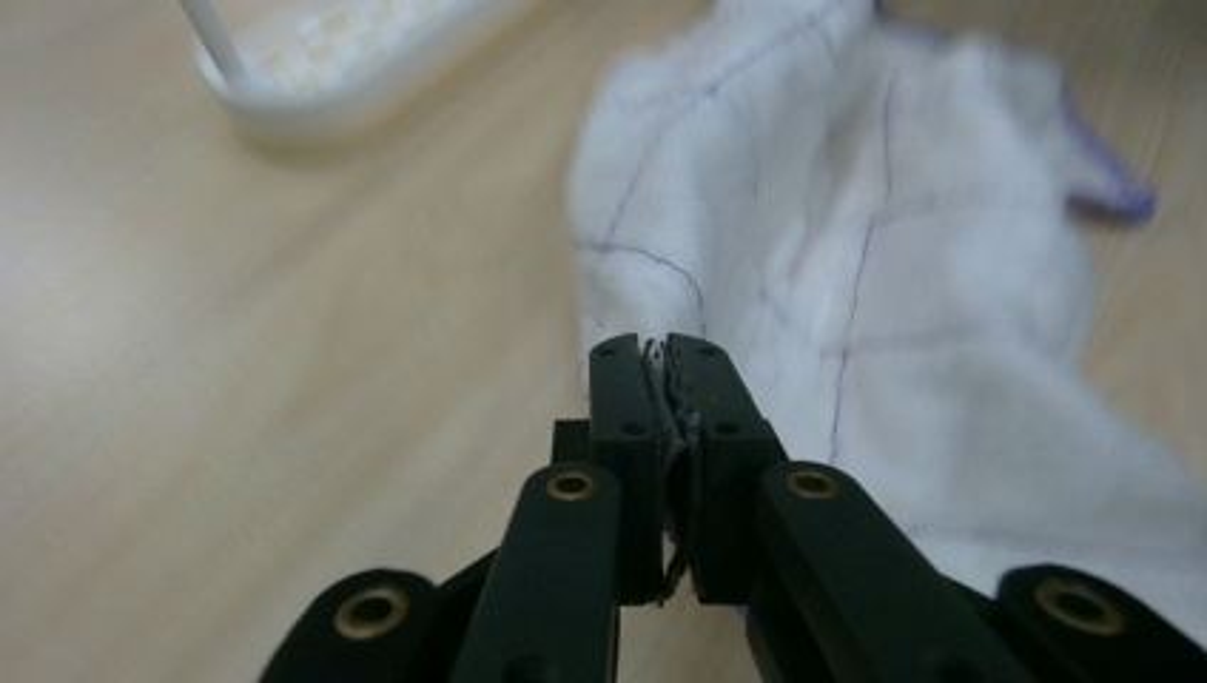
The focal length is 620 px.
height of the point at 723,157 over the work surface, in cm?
About 2.9cm
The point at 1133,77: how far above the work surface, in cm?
About 0.0cm
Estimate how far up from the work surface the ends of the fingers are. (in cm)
About 4.4cm
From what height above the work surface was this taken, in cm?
About 14.0cm
